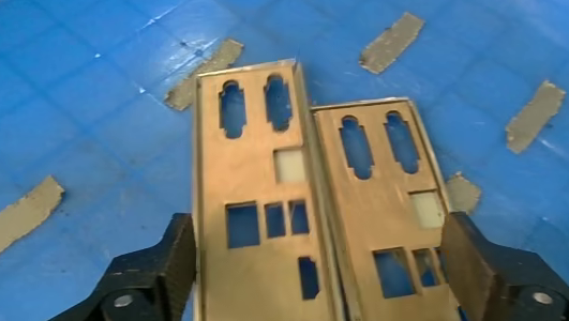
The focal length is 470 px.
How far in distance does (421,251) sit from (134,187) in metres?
0.11

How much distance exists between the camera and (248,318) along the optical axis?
0.483 ft

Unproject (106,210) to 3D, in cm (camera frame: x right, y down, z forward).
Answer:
(-6.7, 1.9, 17.4)

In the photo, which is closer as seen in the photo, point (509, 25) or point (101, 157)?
point (101, 157)

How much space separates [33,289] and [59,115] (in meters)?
0.08

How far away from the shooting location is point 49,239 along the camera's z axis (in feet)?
0.55

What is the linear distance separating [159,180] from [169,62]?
6.4 centimetres

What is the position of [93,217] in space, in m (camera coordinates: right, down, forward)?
(-0.071, 0.022, 0.173)

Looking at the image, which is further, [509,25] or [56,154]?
[509,25]

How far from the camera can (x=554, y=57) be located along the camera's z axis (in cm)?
22.9

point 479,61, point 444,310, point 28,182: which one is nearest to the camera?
point 444,310

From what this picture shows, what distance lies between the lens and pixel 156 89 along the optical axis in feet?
0.69

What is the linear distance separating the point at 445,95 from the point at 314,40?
0.07 meters

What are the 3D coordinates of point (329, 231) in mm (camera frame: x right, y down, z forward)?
(16, 26, 167)

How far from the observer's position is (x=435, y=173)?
18.3cm

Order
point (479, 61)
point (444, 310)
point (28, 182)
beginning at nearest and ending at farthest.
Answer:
point (444, 310) < point (28, 182) < point (479, 61)

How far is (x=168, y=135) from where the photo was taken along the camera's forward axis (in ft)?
0.64

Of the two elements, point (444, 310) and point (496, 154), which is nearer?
point (444, 310)

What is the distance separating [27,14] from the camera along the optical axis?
0.767 ft

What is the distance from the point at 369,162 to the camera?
7.52 inches

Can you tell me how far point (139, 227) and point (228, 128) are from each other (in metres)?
0.05

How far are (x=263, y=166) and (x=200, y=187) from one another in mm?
25

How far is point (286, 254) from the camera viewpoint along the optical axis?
0.16 meters
